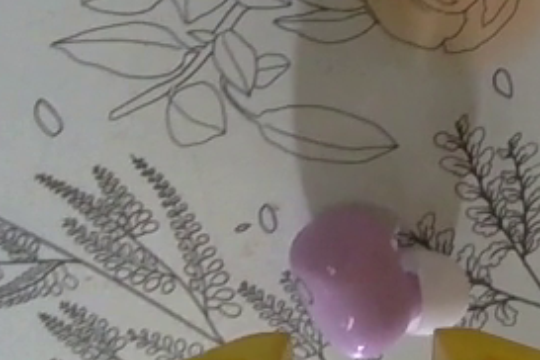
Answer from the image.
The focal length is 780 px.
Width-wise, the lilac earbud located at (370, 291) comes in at 19 mm.
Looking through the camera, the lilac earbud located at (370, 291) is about 106 mm away.
